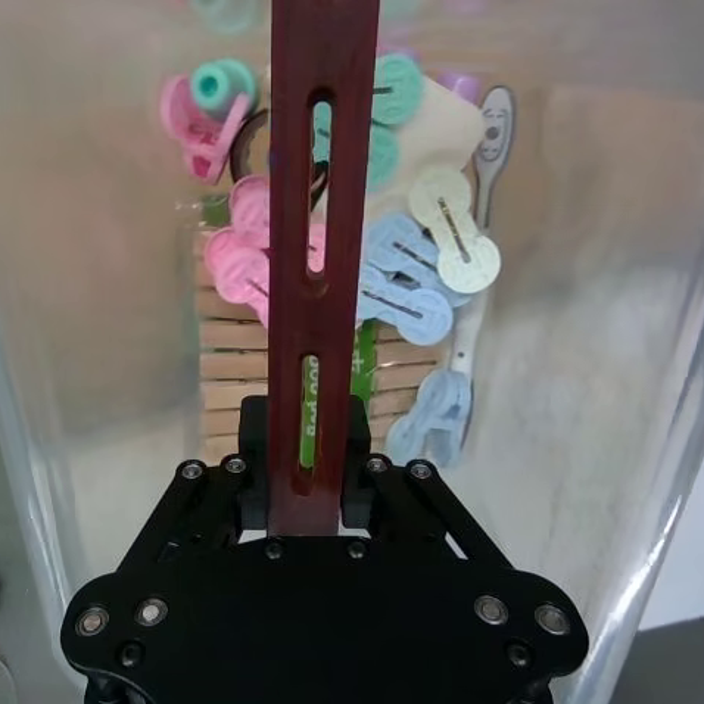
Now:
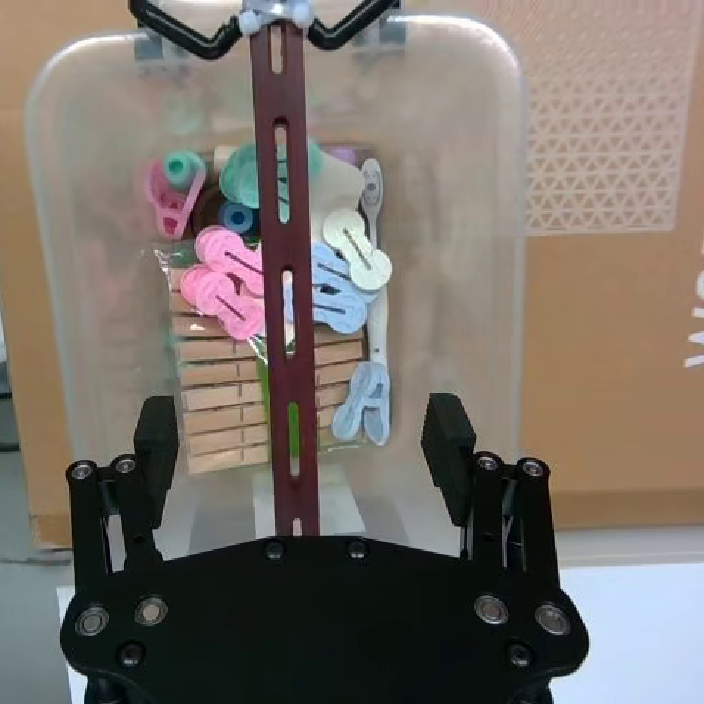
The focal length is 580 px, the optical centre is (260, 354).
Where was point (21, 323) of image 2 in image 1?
out of view
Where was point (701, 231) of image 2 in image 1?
out of view
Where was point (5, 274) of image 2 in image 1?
out of view
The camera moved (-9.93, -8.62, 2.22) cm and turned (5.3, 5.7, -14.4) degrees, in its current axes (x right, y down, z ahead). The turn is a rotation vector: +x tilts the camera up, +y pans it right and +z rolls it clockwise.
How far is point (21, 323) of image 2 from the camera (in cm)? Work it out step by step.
Same point in image 1: out of view, so can't triangulate
Estimated depth ≈ 39.6 cm
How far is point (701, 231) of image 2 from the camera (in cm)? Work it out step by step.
Same point in image 1: out of view, so can't triangulate
Estimated depth ≈ 38.6 cm
